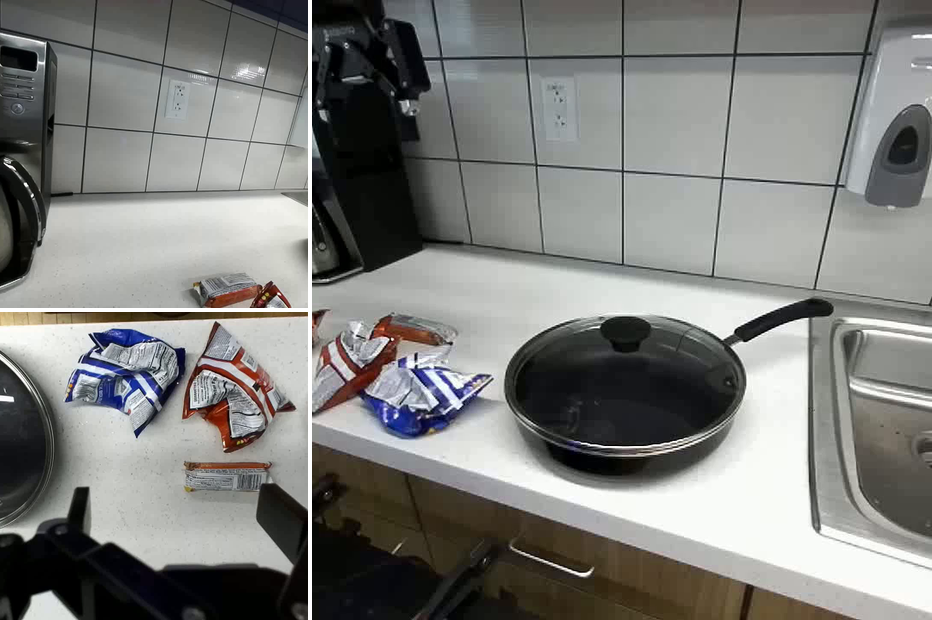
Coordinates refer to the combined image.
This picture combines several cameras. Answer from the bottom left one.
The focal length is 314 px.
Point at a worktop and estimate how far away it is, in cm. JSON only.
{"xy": [121, 468], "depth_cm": 47.7}
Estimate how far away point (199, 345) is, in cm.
41.9
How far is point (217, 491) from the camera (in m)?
0.475
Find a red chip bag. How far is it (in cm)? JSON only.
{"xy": [235, 391], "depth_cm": 39.0}
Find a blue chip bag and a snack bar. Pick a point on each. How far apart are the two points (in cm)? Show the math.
Blue chip bag: pixel (130, 371), depth ≈ 39.5 cm
Snack bar: pixel (226, 477), depth ≈ 44.2 cm
Gap in the image plane ≈ 19.2 cm
Depth gap = 44.2 - 39.5 = 4.7 cm
Distance = sqrt(gap in the image plane^2 + depth gap^2) = sqrt(19.2^2 + 4.7^2) = 19.8 cm
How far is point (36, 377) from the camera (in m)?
0.450
